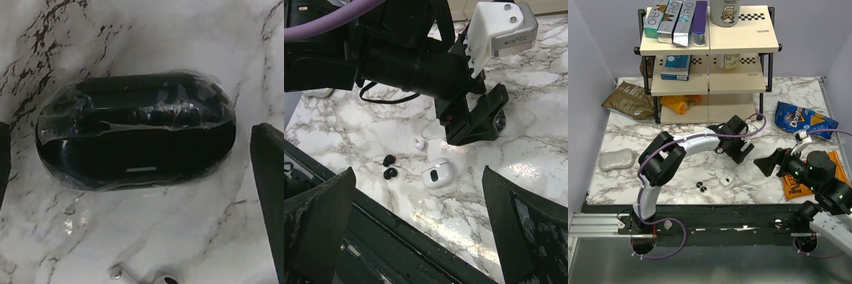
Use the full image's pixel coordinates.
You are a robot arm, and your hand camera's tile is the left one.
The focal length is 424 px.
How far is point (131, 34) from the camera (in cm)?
14.7
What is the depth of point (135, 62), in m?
0.150
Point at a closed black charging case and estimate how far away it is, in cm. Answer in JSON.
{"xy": [137, 130], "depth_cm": 13.1}
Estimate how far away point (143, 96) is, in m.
0.132
